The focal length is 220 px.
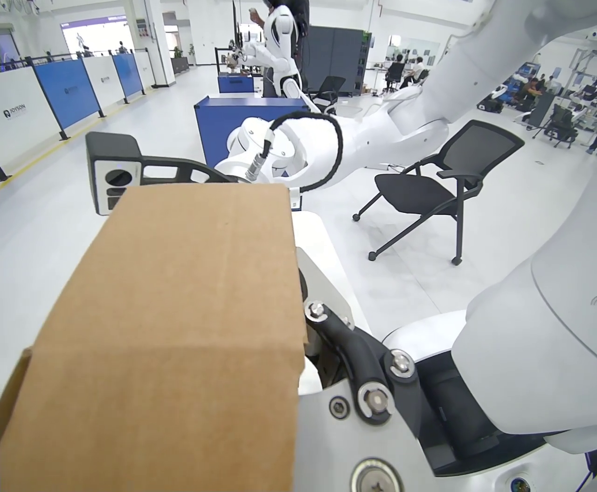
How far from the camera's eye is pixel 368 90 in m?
5.750

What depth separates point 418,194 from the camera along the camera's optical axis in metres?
1.313

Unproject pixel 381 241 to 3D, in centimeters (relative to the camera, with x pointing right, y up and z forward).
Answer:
(66.9, 7.8, 162.6)

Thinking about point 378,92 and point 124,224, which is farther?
point 378,92

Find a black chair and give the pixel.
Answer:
(433, 195)

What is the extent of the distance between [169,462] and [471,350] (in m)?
0.419

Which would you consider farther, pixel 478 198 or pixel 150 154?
pixel 150 154

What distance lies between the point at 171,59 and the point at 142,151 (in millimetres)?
5349

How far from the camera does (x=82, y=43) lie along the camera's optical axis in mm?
4299

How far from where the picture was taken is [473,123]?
1267mm

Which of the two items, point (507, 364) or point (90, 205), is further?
point (90, 205)

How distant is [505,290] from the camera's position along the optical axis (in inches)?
11.01

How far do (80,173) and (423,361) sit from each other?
336.5cm

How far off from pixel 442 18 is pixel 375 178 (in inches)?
277.71

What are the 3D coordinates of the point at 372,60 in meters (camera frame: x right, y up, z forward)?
(2.181, 5.048, 5.614)

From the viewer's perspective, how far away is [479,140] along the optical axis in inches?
46.55

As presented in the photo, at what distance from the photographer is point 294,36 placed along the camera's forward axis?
69.67 inches

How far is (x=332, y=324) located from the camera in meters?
0.083
